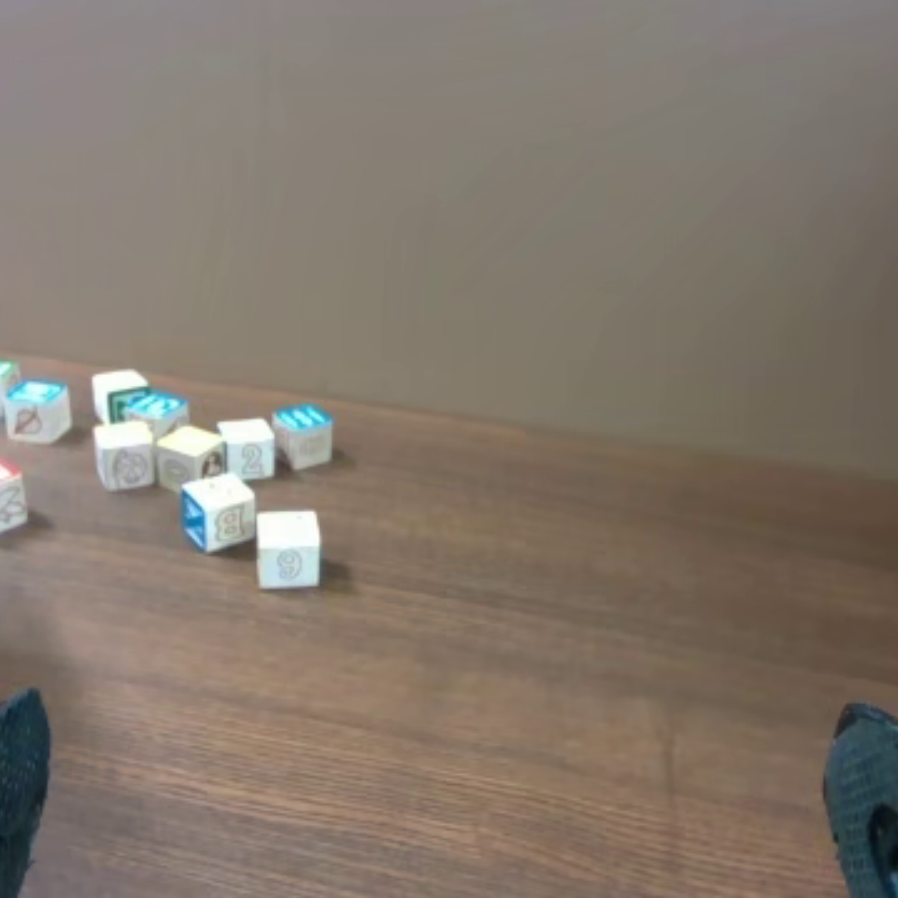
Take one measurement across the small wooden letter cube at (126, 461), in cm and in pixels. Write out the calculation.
Actual size ~ 3.8 cm
Opposite edges: (122, 425), (129, 487)
Size in pixels = sqrt((129 - 122)**2 + (487 - 425)**2) = 62 px
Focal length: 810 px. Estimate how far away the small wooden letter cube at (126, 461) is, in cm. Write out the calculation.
Distance = focal length * actual size / size in pixels = 810 * 3.8 / 62 = 49.6 cm
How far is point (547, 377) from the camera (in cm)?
62.2
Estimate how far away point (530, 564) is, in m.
0.460
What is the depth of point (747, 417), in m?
0.614
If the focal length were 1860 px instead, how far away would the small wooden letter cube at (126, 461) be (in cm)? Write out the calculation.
Distance = focal length * actual size / size in pixels = 1860 * 3.8 / 62 = 114.0 cm
